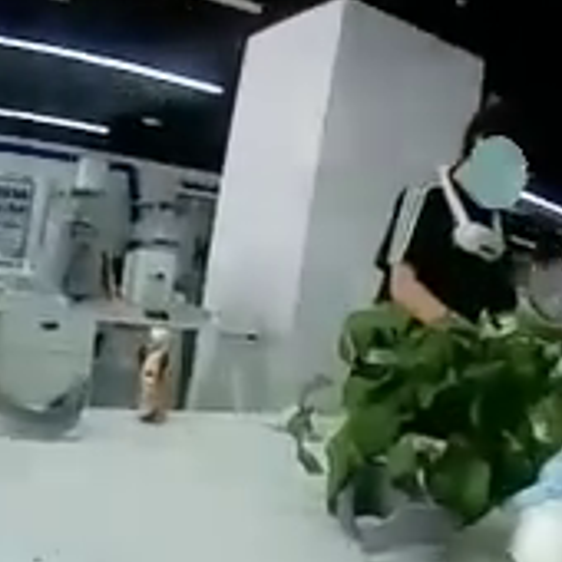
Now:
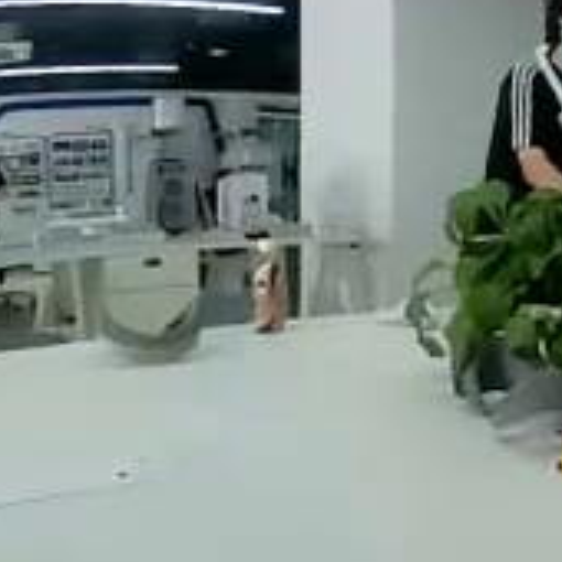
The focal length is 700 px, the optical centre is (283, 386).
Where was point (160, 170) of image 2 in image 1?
[73, 232]
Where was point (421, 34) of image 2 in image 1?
[351, 136]
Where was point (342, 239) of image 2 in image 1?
[241, 330]
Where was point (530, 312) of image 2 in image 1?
[414, 442]
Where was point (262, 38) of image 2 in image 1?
[196, 114]
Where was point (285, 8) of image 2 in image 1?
[224, 88]
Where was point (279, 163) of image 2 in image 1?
[191, 242]
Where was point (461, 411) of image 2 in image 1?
[333, 532]
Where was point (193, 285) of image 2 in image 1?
[86, 356]
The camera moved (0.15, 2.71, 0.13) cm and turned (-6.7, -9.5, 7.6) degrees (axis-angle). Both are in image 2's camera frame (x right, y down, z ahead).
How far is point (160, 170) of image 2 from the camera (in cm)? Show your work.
In image 1: (73, 232)
Lens distortion: too large to triangulate
Estimated depth ≈ 333.1 cm
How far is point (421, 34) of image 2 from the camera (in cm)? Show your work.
In image 1: (351, 136)
Lens distortion: too large to triangulate
Estimated depth ≈ 276.0 cm
